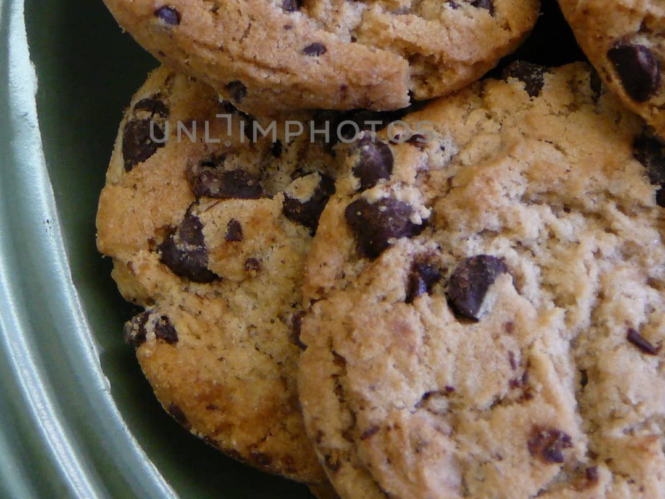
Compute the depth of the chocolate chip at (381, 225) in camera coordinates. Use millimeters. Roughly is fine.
153mm.

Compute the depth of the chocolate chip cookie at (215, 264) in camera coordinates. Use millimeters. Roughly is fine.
168mm.

